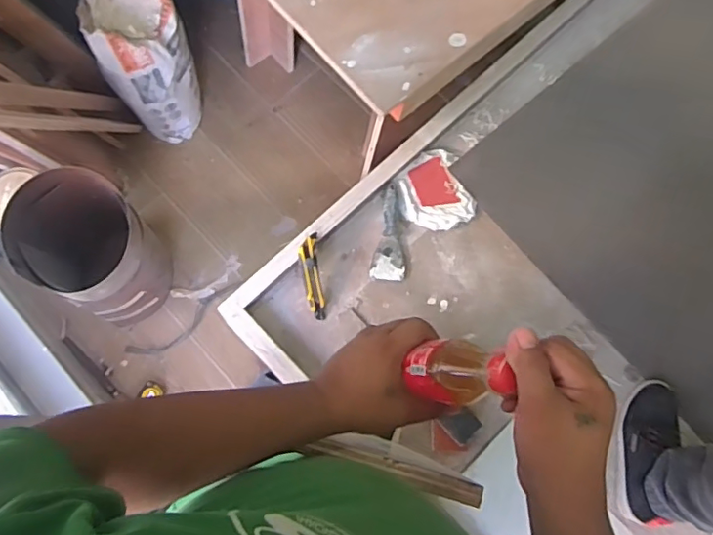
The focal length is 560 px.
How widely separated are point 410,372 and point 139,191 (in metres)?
1.270

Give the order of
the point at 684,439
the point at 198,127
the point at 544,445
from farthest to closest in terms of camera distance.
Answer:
the point at 198,127, the point at 684,439, the point at 544,445

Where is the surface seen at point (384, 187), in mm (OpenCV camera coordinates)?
(57, -168, 1192)

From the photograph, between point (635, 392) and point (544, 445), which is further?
point (635, 392)

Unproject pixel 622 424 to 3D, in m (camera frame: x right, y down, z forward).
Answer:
(0.504, 0.299, 1.097)

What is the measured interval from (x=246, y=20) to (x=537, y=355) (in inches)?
52.62

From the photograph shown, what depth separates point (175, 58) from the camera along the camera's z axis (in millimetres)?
1337

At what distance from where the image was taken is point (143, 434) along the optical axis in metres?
0.414

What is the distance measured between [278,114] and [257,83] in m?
0.115

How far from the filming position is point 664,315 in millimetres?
1350

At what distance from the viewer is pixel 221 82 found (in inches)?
64.19

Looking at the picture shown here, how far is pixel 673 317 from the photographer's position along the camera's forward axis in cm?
134.0

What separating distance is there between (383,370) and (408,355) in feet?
0.087

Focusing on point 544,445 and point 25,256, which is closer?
point 544,445

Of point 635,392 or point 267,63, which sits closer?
point 635,392

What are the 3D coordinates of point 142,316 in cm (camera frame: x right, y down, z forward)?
(-56.2, 13.0, 141.5)

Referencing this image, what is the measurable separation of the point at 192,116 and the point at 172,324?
1.895 ft

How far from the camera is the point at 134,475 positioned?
0.401 m

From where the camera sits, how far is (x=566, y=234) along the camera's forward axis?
1.514m

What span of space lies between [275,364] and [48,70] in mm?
1028

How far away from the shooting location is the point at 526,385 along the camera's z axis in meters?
0.402

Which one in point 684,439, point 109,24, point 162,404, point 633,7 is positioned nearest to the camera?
point 162,404

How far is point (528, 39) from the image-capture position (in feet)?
4.444
